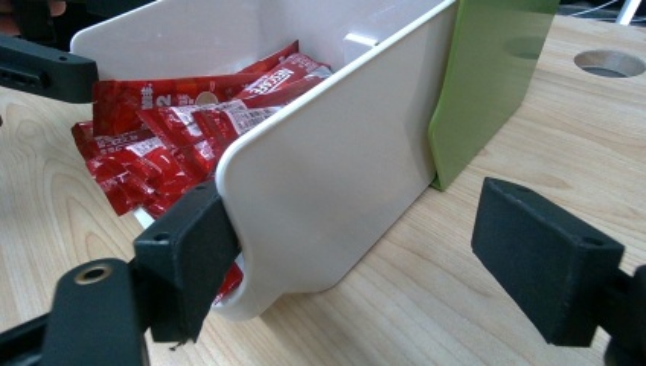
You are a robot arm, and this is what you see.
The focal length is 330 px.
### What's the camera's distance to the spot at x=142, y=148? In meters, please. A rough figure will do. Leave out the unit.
0.16

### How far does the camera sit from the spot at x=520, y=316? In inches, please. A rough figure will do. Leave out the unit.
6

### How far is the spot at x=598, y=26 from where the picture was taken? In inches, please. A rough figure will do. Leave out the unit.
13

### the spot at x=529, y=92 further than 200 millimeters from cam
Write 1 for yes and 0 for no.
1

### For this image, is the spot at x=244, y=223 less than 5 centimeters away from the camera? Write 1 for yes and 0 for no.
0

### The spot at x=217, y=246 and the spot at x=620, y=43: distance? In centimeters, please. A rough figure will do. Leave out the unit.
40

